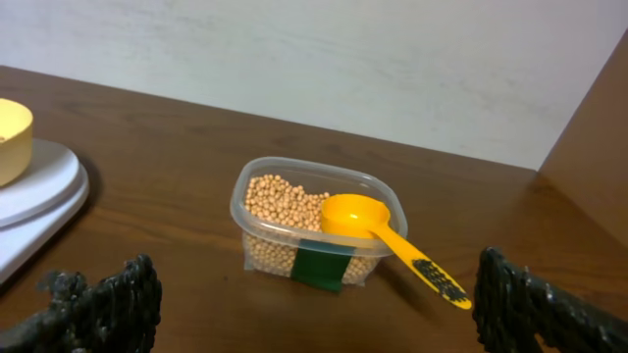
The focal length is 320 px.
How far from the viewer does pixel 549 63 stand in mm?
592

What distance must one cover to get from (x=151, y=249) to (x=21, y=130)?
0.489 ft

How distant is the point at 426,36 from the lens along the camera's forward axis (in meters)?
0.557

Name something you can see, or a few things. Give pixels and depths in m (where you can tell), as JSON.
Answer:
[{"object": "scoop", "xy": [358, 216], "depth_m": 0.292}, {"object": "clear container", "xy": [293, 163]}]

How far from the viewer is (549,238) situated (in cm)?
47.2

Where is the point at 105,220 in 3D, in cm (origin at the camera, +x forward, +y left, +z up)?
(31.9, 20.8, -4.6)

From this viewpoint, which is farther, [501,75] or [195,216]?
[501,75]

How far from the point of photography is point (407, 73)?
0.587 metres

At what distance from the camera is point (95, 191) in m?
0.351

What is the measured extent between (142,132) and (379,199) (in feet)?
1.198

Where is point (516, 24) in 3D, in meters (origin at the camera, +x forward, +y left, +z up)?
(0.554, -0.361, 0.265)

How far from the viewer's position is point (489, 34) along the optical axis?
0.560 m

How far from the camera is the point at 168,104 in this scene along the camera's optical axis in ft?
1.914

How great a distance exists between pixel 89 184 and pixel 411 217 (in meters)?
0.401

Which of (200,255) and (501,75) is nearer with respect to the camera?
(200,255)

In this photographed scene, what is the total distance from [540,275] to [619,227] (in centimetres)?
26.8

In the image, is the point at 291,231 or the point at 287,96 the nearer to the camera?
the point at 291,231

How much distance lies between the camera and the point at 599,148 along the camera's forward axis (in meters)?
0.585
